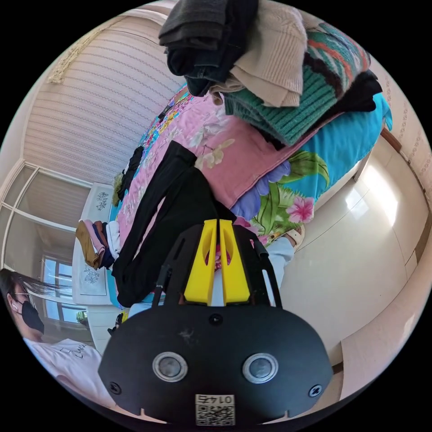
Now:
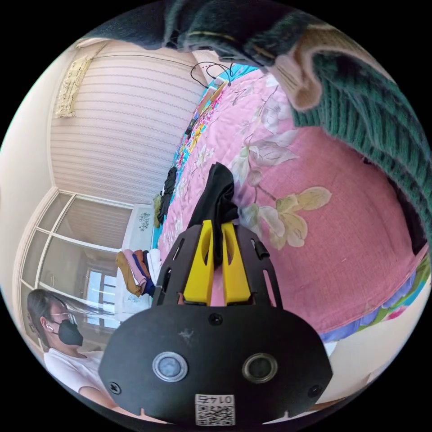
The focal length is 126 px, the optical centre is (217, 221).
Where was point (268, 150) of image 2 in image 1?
[215, 128]
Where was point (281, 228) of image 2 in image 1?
[212, 159]
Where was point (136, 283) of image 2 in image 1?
[95, 251]
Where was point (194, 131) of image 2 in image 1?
[167, 116]
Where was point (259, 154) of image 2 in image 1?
[209, 130]
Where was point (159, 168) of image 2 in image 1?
[125, 147]
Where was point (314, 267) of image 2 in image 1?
[225, 169]
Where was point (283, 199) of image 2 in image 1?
[215, 147]
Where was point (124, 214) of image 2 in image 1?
[82, 193]
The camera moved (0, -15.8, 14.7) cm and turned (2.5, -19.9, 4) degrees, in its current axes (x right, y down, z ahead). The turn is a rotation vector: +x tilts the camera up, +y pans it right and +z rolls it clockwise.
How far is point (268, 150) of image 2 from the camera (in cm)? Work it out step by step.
Match in image 1: (215, 128)
Lens distortion: too large to triangulate
Depth ≈ 18.7 cm
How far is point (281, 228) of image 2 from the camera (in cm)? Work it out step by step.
Match in image 1: (212, 159)
Lens distortion: too large to triangulate
Depth ≈ 15.2 cm
